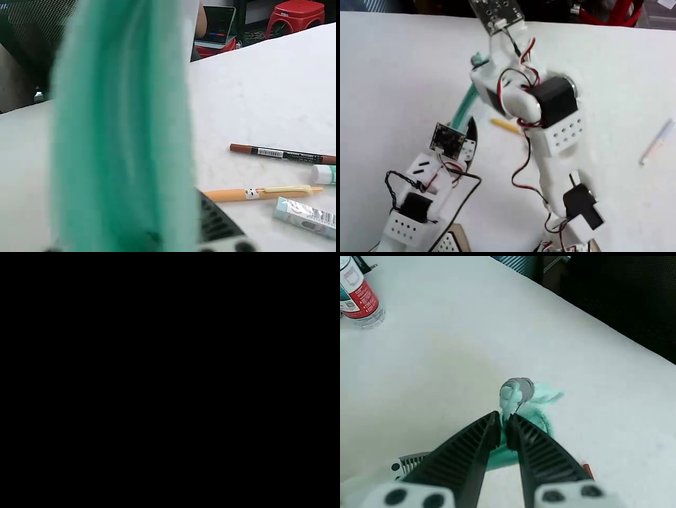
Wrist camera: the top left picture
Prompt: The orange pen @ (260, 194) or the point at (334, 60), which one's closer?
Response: the orange pen @ (260, 194)

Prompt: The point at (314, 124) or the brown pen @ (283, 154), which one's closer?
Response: the brown pen @ (283, 154)

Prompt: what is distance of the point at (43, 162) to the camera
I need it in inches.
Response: 12.9 in

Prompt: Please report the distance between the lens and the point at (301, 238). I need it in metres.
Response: 0.206 m

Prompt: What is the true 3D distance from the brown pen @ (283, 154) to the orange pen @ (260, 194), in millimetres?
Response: 62 mm

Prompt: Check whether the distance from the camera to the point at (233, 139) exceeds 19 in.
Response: no

